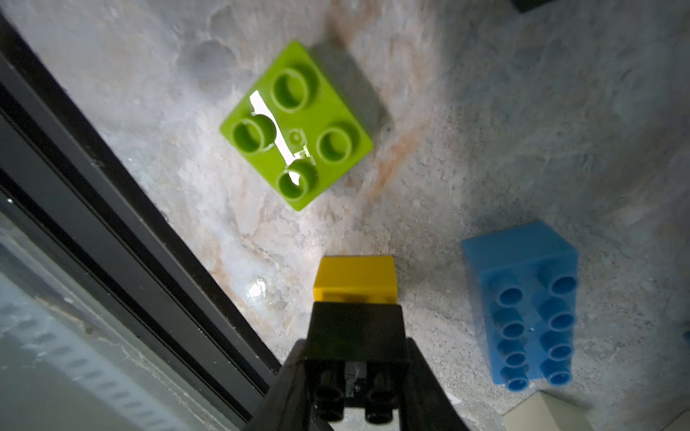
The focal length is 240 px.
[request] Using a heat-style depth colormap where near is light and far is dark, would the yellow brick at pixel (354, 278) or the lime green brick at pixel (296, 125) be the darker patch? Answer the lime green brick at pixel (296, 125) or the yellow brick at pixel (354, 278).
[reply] The yellow brick.
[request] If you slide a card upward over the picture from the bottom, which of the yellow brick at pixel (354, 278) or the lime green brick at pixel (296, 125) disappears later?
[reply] The lime green brick.
